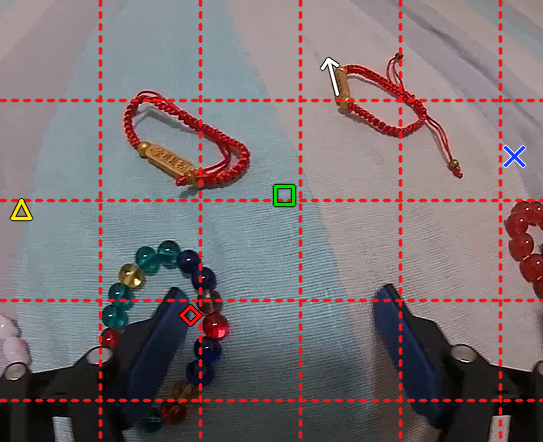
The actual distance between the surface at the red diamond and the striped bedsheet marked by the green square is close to 6.5cm.
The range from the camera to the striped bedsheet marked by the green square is 14.0cm.
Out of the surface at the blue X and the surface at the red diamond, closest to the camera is the surface at the red diamond.
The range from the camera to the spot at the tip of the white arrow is 20.8cm.
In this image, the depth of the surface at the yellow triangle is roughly 13.3cm.
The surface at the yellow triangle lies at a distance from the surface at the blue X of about 30.5cm.
